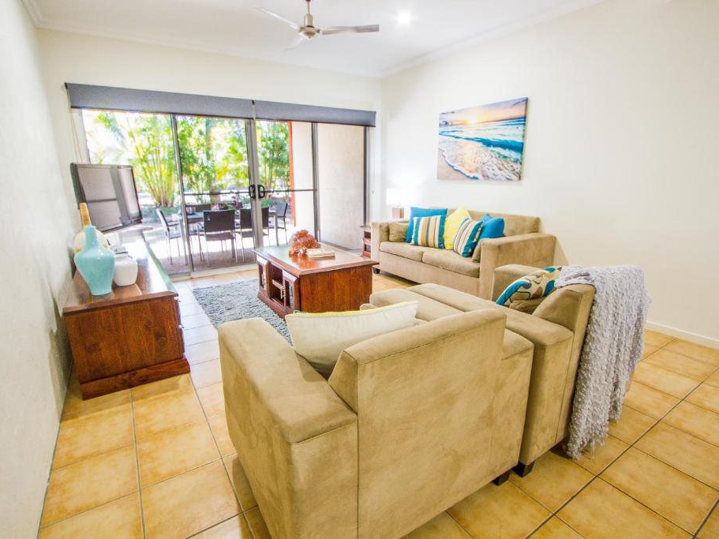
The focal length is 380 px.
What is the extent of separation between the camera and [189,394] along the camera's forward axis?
2.31 m

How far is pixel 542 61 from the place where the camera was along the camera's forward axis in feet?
11.8

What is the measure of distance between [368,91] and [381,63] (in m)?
0.60

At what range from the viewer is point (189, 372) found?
2556 millimetres

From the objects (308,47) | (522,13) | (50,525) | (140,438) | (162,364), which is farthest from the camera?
(308,47)

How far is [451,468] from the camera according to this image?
4.37ft

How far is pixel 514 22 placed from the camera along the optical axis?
368cm

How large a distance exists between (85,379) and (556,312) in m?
2.58

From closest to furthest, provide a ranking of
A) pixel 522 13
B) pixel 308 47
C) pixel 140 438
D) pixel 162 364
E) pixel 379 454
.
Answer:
pixel 379 454, pixel 140 438, pixel 162 364, pixel 522 13, pixel 308 47

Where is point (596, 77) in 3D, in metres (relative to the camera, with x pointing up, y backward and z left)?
(1.64, -3.20, -2.02)

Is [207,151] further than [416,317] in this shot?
Yes

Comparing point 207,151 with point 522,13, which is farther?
point 207,151

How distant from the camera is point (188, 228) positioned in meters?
4.70

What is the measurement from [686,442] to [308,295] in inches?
97.8

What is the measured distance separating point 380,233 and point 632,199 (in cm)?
257

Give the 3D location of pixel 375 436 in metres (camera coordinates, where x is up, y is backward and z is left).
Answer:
(-0.48, -1.08, -0.05)

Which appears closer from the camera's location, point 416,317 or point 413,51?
point 416,317

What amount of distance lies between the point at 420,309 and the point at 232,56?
4313 mm

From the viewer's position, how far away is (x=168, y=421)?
2067 millimetres

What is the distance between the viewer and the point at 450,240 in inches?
165

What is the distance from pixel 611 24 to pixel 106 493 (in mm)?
4523

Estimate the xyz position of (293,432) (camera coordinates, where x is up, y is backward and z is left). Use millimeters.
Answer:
(-412, -950, 167)

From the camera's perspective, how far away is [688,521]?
1.44 meters
